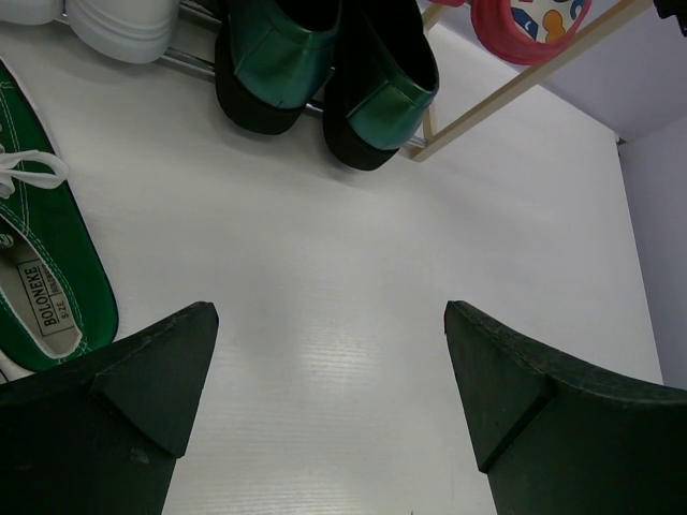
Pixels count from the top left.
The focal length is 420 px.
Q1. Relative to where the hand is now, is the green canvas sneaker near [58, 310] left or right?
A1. Left

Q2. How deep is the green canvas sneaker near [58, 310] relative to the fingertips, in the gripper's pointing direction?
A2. Around 6 centimetres

